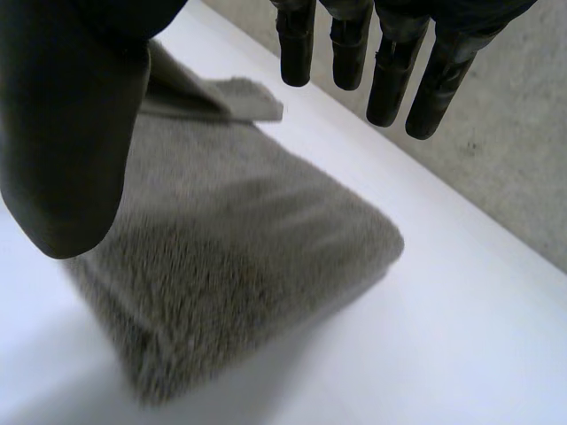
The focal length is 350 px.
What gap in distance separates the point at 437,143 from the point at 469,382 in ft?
1.581

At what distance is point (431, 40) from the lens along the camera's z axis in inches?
23.46

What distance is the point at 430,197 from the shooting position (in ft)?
1.718

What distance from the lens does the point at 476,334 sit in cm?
28.0

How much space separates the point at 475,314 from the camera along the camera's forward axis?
0.998 feet

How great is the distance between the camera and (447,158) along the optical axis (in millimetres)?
619

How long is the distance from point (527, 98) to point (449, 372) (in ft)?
1.627

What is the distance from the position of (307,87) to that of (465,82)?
0.281m

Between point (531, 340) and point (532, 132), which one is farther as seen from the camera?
point (532, 132)

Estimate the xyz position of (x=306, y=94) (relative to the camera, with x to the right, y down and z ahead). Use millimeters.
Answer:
(48, -215, 649)

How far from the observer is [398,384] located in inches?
7.93

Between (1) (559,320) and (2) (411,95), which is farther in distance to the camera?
(2) (411,95)

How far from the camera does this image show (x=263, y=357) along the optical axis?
175 millimetres

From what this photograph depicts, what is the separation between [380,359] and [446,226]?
0.299 metres

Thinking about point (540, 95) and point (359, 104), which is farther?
point (359, 104)

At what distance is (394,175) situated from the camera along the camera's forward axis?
1.750ft

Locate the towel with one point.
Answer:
(239, 257)

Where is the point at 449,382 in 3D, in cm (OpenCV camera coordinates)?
(10.9, 11.2, 22.3)
